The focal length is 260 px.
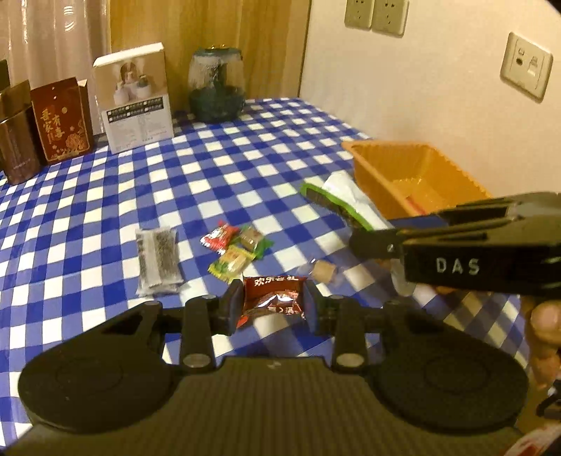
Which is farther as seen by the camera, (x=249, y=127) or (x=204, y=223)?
(x=249, y=127)

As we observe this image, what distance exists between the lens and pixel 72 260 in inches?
9.67

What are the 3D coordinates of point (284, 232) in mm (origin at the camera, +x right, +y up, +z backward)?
(13, -13, -311)

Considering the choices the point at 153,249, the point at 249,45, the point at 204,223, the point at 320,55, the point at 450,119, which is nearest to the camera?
the point at 153,249

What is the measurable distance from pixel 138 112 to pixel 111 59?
0.393 feet

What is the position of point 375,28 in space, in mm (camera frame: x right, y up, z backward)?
(219, 414, -415)

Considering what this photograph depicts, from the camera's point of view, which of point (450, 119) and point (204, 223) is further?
point (450, 119)

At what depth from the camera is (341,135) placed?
1.769 feet

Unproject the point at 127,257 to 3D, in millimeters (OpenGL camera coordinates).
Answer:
(-165, -40, -264)

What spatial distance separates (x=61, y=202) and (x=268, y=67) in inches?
22.97

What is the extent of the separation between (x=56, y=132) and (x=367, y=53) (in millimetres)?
669

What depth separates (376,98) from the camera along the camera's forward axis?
0.50 m

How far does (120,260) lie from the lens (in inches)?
10.19

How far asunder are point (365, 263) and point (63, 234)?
15.31 inches

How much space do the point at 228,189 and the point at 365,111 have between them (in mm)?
388

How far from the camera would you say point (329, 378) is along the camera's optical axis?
5.4 centimetres

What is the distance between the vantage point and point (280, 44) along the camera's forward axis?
58.1cm

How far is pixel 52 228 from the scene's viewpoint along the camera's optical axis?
0.27m

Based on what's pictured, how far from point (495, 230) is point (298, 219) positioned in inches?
10.20

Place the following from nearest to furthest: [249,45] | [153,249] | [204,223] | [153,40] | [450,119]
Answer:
[153,249], [204,223], [450,119], [153,40], [249,45]

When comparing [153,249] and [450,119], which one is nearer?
[153,249]

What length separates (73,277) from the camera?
0.748 ft

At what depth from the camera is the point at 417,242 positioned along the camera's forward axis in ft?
0.34
